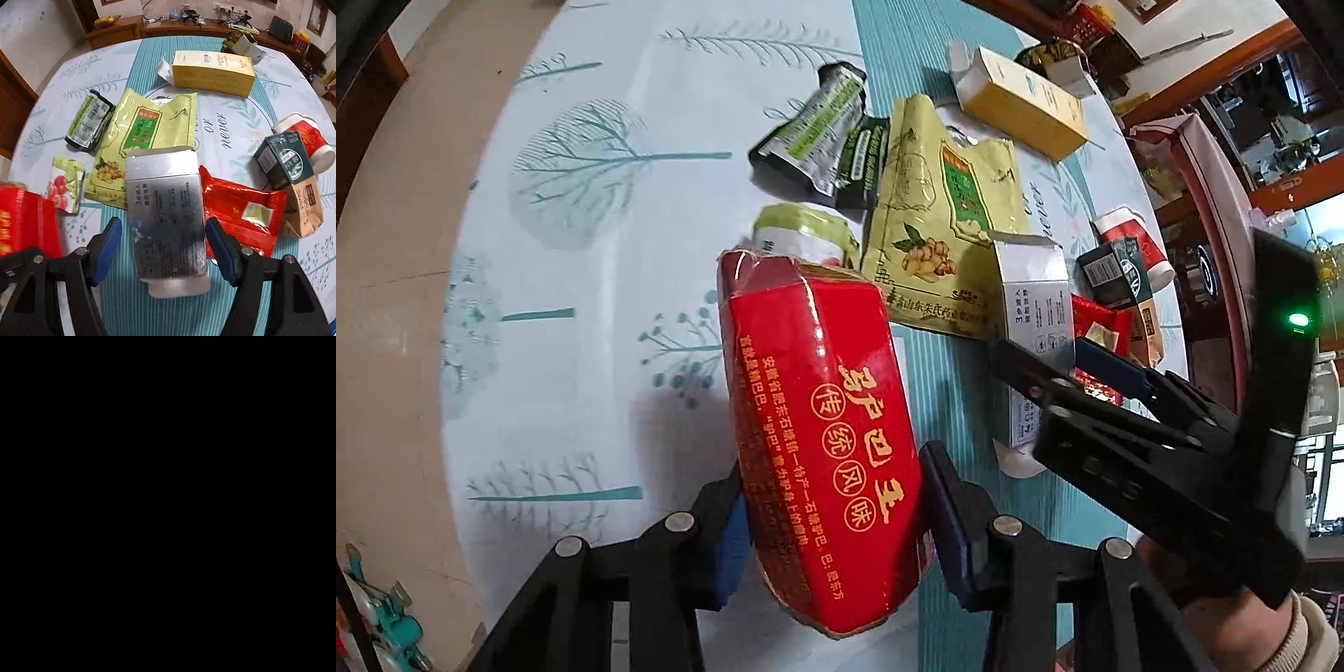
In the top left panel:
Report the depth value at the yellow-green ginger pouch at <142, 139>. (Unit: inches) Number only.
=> 6
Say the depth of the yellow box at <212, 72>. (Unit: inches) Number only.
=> 7
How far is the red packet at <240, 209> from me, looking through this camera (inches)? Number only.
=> 5
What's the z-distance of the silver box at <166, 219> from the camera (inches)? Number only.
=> 4
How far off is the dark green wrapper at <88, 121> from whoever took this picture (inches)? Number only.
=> 7
